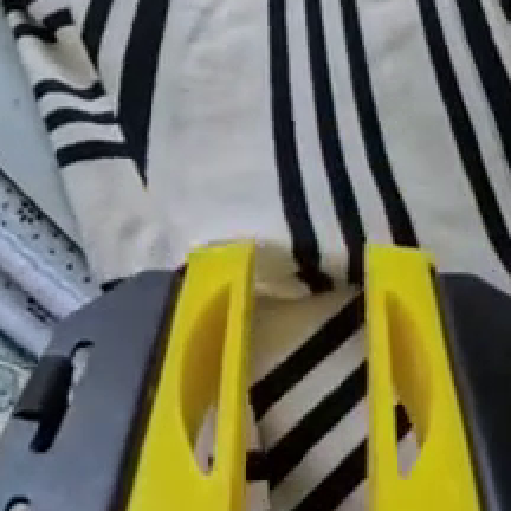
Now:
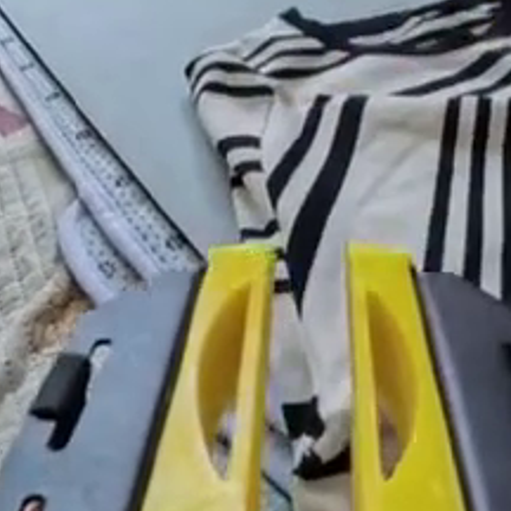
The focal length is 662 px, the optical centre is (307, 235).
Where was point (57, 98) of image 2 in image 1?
out of view
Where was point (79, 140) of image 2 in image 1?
out of view
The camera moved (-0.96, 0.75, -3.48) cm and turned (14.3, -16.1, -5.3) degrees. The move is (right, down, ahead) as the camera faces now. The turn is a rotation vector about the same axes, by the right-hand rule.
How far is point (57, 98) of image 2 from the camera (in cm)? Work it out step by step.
Match in image 1: out of view, so can't triangulate
Depth by eye ≈ 44.5 cm
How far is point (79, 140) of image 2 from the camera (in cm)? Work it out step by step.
Match in image 1: out of view, so can't triangulate
Depth by eye ≈ 40.3 cm
